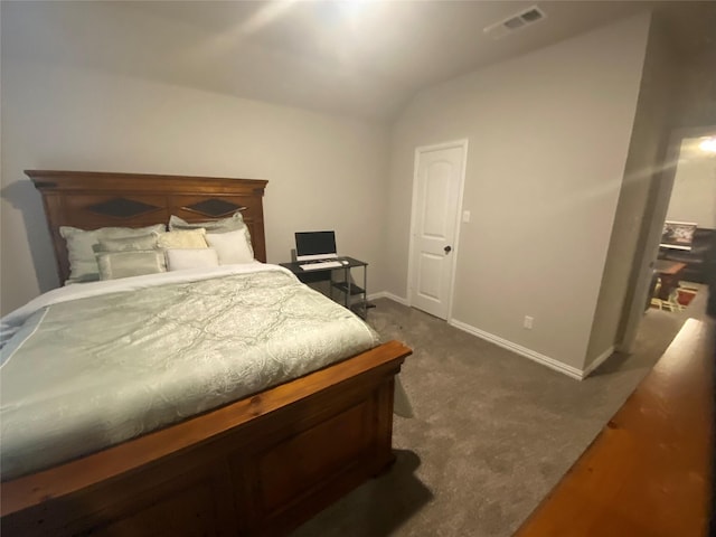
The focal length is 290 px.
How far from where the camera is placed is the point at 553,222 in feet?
7.88

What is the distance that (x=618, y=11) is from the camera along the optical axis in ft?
6.06

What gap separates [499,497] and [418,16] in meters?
2.91

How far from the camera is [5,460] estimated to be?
0.79m

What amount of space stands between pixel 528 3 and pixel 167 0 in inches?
90.6

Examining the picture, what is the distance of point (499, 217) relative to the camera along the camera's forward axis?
275 centimetres

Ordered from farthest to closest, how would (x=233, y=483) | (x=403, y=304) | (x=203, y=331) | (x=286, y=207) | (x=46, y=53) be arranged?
(x=403, y=304) → (x=286, y=207) → (x=46, y=53) → (x=203, y=331) → (x=233, y=483)

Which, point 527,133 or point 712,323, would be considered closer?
point 712,323

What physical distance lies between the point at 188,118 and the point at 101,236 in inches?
49.9

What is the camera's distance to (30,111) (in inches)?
82.6

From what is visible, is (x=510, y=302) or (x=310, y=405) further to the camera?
(x=510, y=302)

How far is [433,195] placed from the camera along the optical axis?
336cm

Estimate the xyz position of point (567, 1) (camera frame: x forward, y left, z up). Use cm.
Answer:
(179, -128, 163)

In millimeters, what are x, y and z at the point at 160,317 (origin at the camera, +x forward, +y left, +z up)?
(1488, 1005, -248)

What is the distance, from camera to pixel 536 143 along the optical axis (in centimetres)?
243

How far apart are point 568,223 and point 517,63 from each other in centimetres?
141

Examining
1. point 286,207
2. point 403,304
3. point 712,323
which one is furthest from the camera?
point 403,304

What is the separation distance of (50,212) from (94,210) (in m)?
0.24

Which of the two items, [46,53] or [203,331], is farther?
[46,53]

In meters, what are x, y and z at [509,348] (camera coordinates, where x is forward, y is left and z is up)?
(2.78, -1.44, -0.76)

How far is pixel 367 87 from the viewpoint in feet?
10.2

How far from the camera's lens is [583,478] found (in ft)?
1.50

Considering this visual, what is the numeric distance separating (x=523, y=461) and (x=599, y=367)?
149cm
